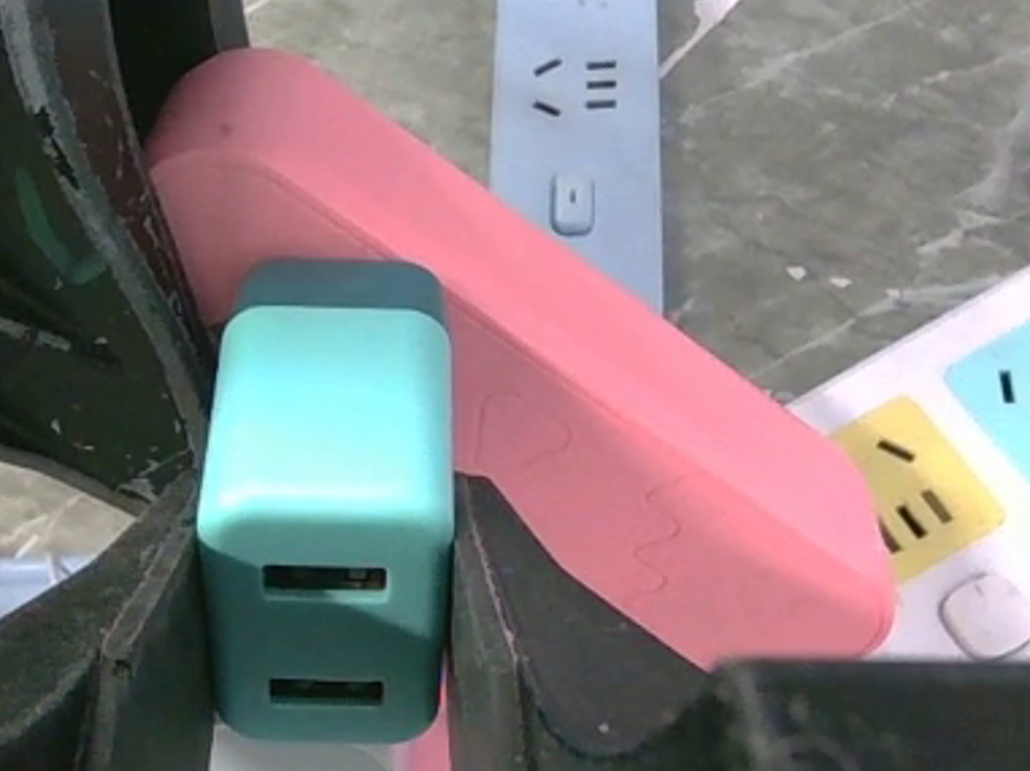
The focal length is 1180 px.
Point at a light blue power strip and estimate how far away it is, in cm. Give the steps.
Location: (579, 60)
Edge pixels: (495, 66), (657, 61)
Size in pixels = √((657 - 495)² + (66 - 61)²) = 162 px
Real size ≈ 4.3 cm
Distance from the camera = focal length × real size / size in pixels = 1180 × 4.3 / 162 = 31.3 cm
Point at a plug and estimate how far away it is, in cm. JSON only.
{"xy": [331, 412], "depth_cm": 12.3}
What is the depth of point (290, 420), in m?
0.12
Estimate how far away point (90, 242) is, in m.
0.14
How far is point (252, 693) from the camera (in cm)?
12.7
